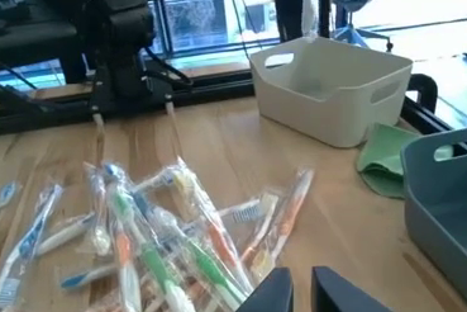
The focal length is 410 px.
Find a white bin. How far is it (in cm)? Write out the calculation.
Location: (317, 109)
Edge pixels: (252, 74), (400, 109)
Size in the image = sqrt((400 - 252)^2 + (109 - 74)^2) = 152 px
Real size: about 20.1 cm
Distance = focal length * real size / size in the image = 410 * 20.1 / 152 = 54.2 cm
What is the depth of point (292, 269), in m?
0.353
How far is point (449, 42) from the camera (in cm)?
351.2
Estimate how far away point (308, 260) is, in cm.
36.1
